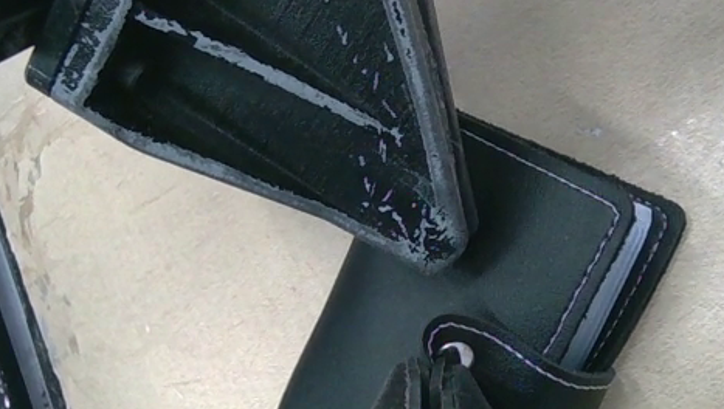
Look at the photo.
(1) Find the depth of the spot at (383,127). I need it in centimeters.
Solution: 12.9 cm.
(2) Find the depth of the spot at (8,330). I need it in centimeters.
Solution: 33.2 cm.
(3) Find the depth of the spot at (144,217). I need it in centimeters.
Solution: 27.6 cm.
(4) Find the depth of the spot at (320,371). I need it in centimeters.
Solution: 18.1 cm.
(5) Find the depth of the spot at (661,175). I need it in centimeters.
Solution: 15.5 cm.
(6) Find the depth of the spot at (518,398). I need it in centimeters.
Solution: 14.3 cm.
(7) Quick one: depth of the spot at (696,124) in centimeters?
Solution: 15.1 cm.
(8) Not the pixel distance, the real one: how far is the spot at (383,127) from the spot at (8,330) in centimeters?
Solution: 27.4 cm.
